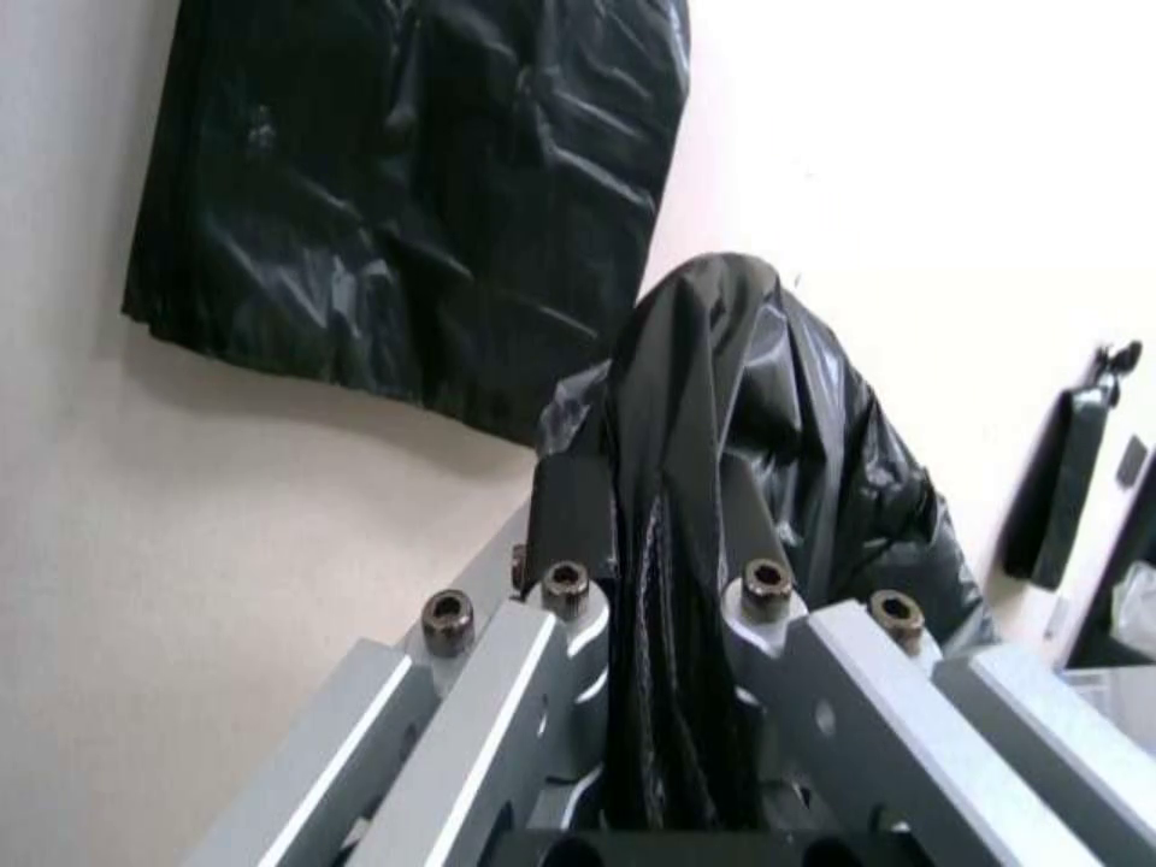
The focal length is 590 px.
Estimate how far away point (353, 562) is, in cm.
44.2
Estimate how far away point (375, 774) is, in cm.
7.7
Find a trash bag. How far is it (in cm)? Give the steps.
Position in the image: (399, 202)
Opposite edges: (156, 132), (652, 230)
Size in the image = √((652 − 156)² + (230 − 132)²) = 506 px
Real size ≈ 31.1 cm
Distance from the camera = focal length × real size ÷ size in the image = 590 × 31.1 ÷ 506 = 36.3 cm
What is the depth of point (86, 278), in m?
0.32
